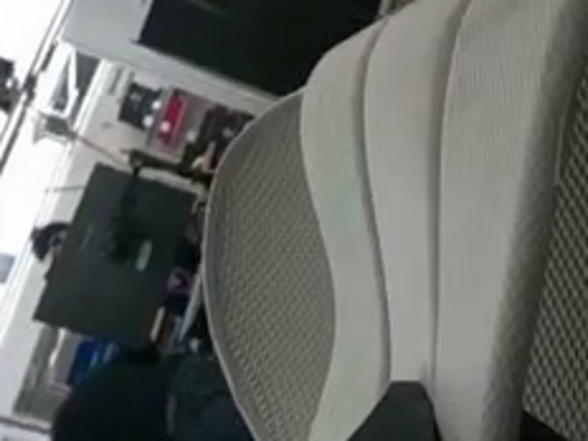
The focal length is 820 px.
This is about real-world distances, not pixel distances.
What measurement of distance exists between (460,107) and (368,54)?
1.23 inches

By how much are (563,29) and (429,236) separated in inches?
1.22

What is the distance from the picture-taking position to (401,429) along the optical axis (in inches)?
3.43

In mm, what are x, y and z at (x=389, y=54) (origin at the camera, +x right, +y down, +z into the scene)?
(14, -24, 119)

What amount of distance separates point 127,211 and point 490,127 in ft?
12.272

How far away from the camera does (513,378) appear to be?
0.263ft

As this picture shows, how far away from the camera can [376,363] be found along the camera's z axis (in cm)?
11.7

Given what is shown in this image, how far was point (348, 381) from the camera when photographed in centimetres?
12.9

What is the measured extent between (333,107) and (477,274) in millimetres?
55

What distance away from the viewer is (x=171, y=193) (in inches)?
150.48

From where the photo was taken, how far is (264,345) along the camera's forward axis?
0.169 m

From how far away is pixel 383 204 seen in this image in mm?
116

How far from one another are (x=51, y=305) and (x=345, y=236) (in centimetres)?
358.3

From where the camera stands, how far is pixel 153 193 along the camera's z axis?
380.7cm

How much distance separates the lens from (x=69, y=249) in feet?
11.949

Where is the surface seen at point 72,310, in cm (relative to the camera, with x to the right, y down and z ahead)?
(-93.0, 38.7, 355.4)

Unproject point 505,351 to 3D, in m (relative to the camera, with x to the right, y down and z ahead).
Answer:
(0.021, 0.013, 0.081)
